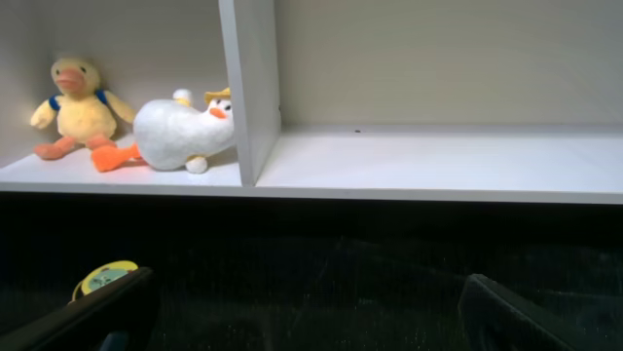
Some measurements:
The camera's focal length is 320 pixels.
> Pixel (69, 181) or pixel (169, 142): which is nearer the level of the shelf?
pixel (69, 181)
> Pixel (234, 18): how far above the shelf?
15.1 centimetres
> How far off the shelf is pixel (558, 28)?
12.5 centimetres
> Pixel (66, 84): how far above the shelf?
8.3 centimetres
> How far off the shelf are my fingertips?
8.2 centimetres
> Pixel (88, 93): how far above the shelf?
6.7 centimetres
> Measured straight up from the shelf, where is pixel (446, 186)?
0.0 centimetres
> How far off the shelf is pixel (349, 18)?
14.3 centimetres
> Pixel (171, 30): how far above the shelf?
13.5 centimetres
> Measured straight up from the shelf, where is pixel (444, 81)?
6.1 centimetres
